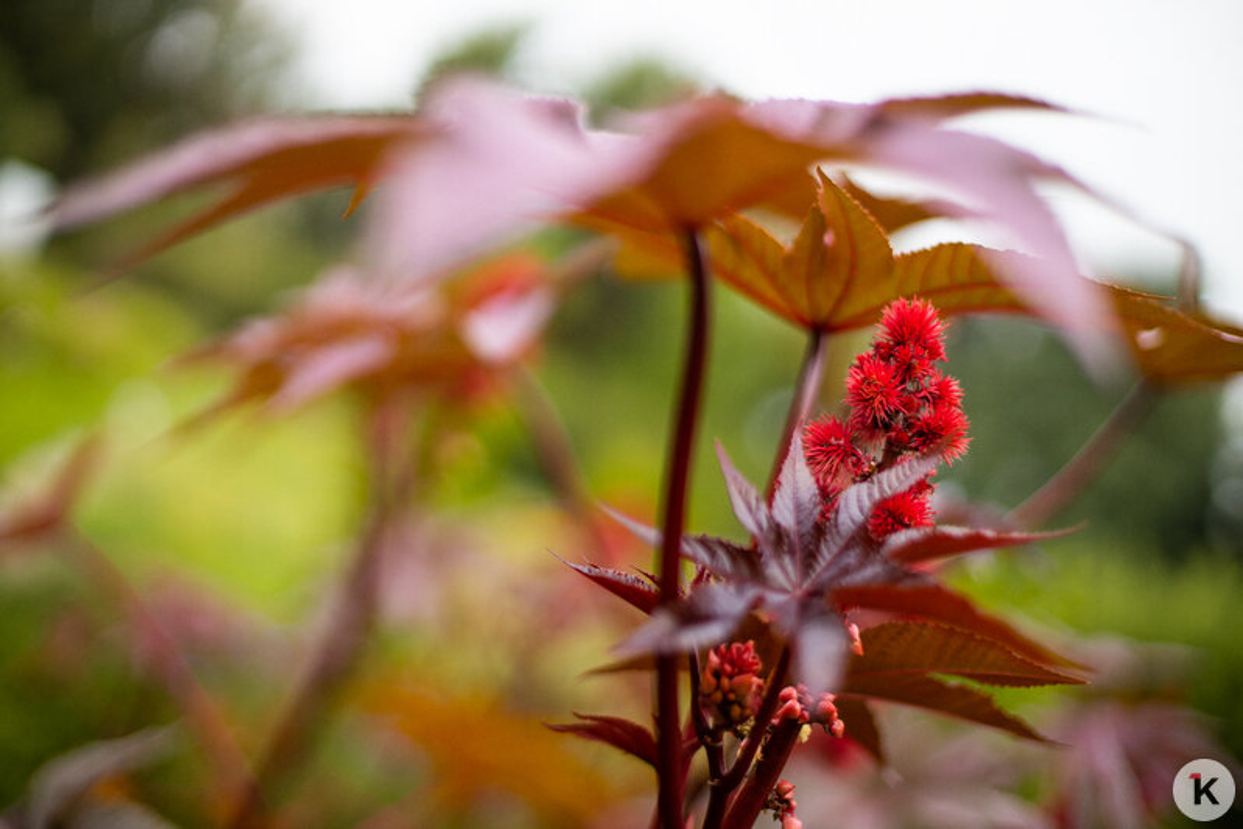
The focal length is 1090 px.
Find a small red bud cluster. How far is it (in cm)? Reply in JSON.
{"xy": [893, 415], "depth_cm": 55.2}
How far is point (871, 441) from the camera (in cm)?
56.1
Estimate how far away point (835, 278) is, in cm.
58.6
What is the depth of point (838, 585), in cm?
48.1
